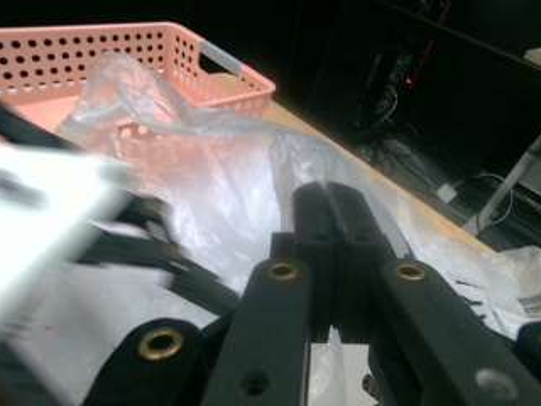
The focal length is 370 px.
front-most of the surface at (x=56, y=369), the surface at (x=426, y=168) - the surface at (x=56, y=369)
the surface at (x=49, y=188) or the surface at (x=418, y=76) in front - the surface at (x=49, y=188)
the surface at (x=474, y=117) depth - 1.55 m
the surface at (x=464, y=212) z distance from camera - 1.59 m
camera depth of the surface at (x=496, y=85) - 1.43 m
